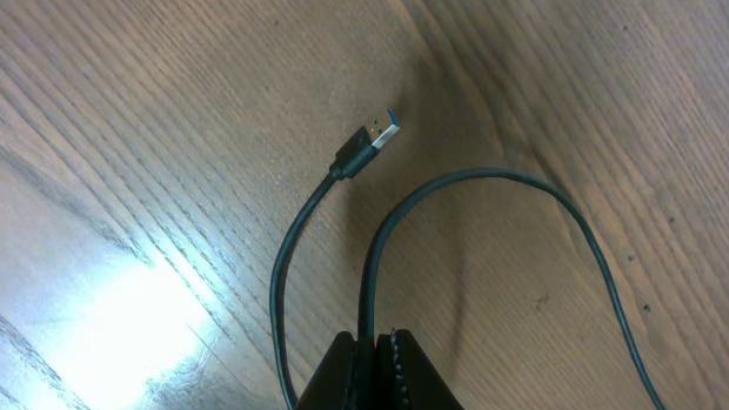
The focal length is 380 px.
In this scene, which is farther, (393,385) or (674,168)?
(674,168)

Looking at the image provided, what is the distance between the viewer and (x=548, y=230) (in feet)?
0.770

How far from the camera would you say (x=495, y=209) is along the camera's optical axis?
228 millimetres

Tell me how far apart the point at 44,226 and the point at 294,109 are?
0.133 meters

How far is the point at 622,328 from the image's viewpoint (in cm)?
24.7

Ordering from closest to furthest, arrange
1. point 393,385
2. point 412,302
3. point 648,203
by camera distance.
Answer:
point 393,385, point 412,302, point 648,203

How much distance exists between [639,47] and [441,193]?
16.6 centimetres

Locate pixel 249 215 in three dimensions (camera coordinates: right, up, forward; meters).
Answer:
(-0.060, -0.006, 0.201)

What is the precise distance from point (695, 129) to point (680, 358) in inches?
6.21

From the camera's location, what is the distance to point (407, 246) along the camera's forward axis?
218 mm

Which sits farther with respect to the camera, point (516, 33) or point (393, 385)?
point (516, 33)

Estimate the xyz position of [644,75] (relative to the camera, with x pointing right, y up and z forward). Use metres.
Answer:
(0.183, 0.085, 0.245)

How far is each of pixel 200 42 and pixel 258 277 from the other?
12.4 cm

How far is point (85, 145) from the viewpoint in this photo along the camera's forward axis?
0.186 metres

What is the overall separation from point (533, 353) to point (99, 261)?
249mm

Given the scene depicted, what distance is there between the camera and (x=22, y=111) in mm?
181

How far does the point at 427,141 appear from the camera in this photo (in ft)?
0.716

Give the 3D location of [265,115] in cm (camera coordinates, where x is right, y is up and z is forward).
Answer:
(-5.2, 4.7, 20.1)

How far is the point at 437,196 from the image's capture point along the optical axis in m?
0.220

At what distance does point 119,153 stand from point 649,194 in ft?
1.038

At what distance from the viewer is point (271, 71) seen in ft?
0.660

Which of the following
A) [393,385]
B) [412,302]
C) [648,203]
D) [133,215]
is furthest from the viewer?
[648,203]
